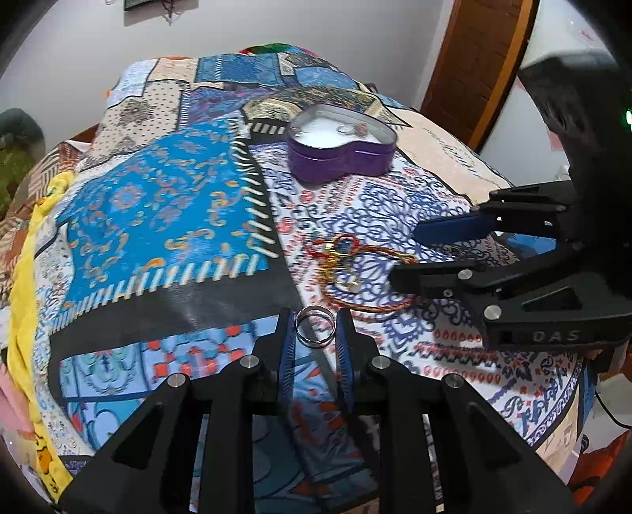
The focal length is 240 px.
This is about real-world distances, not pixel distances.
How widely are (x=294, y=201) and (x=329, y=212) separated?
3.0 centimetres

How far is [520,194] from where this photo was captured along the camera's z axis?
12.0 centimetres

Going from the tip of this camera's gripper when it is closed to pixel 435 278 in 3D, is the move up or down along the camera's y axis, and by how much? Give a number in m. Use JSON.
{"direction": "up", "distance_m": 0.023}

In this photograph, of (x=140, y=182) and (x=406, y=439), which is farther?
(x=140, y=182)

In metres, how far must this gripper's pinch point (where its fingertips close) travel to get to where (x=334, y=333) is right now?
0.014

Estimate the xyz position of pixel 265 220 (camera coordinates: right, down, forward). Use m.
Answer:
(-0.035, -0.024, 0.166)

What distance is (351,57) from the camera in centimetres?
131.4

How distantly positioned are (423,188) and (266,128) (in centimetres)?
17.4

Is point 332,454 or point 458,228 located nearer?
point 332,454

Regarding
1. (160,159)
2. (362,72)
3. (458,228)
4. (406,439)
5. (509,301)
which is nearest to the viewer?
(406,439)

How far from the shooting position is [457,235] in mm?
143

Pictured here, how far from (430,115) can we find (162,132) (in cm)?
219.5

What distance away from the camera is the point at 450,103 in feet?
4.956

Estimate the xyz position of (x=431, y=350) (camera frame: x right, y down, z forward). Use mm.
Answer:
(62, 52, 114)

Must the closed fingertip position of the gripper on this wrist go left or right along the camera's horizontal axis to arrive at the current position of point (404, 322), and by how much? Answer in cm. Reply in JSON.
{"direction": "right", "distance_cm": 5.1}

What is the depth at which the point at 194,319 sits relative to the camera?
0.117 metres

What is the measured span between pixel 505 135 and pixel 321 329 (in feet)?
4.419

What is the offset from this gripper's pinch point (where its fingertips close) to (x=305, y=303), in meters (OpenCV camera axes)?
(-0.006, -0.006, 0.011)

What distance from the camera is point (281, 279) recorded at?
148 millimetres

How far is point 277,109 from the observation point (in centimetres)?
24.7

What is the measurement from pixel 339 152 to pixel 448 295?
13.4 centimetres

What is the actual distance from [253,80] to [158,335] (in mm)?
702

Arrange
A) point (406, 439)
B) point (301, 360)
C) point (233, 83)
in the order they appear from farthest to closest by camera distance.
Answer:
1. point (233, 83)
2. point (301, 360)
3. point (406, 439)

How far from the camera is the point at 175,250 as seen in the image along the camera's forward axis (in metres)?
0.133

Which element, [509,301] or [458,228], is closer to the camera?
[509,301]

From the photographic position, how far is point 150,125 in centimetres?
36.5

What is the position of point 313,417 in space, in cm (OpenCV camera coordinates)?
(-0.1, 7.8, 9.8)
